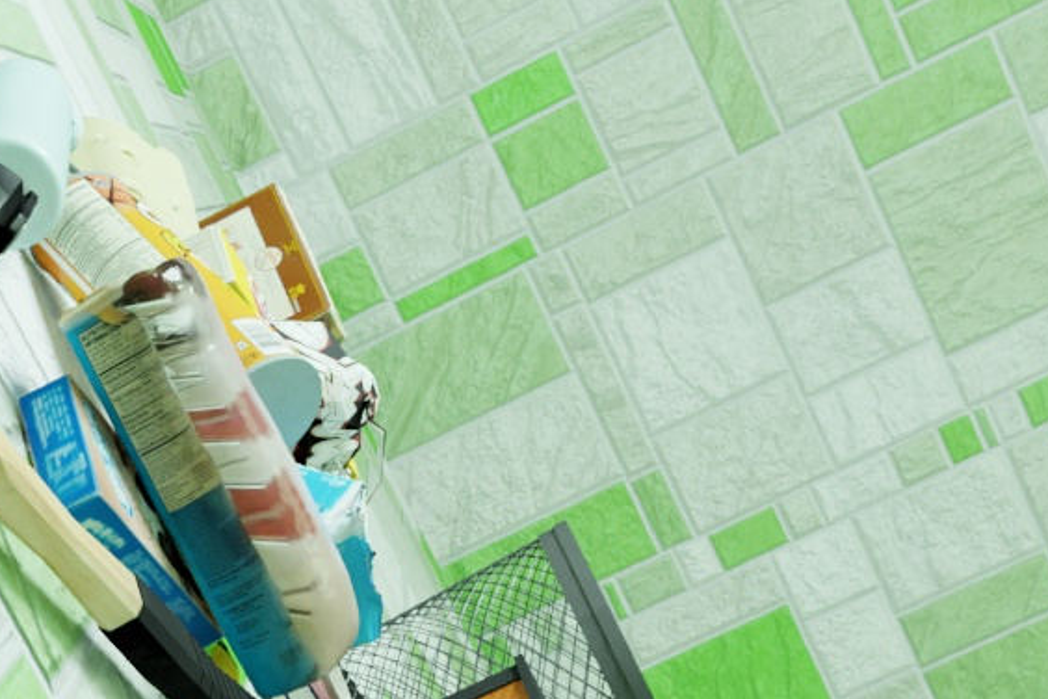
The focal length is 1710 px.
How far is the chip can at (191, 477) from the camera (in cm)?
89.6
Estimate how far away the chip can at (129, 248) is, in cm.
101.3
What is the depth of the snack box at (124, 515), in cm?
90.3
